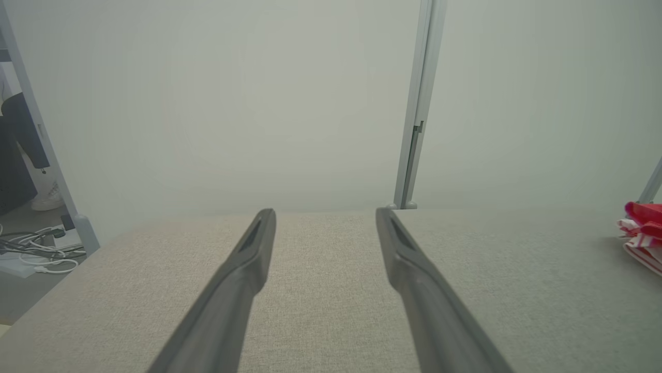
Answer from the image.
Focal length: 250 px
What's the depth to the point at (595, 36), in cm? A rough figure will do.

68 cm

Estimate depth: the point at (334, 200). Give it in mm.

816 mm

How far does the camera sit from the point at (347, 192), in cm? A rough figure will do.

81 cm

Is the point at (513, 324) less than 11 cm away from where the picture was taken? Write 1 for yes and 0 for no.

0

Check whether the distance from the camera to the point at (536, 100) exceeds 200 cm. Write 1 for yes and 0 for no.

0

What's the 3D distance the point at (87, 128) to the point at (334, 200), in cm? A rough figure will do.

71 cm

